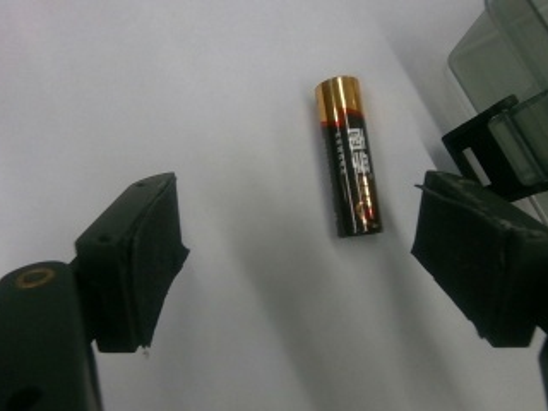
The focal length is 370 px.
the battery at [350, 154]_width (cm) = 1.2
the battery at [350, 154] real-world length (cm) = 5.0
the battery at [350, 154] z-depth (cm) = 11.2
